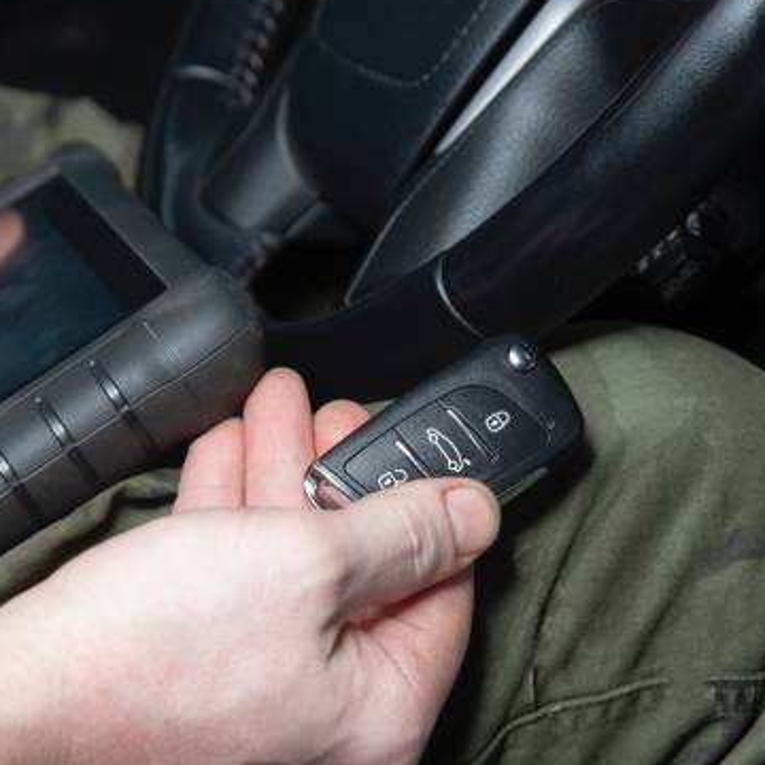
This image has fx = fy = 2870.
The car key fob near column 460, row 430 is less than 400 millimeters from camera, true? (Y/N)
N.
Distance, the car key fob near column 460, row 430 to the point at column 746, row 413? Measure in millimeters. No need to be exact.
About 98 millimeters.
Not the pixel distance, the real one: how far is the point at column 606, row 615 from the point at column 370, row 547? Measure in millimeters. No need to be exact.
Approximately 105 millimeters.
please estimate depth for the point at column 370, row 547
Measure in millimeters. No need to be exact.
The depth is 758 millimeters.
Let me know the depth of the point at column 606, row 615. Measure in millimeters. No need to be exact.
The camera is 836 millimeters from the point at column 606, row 615.
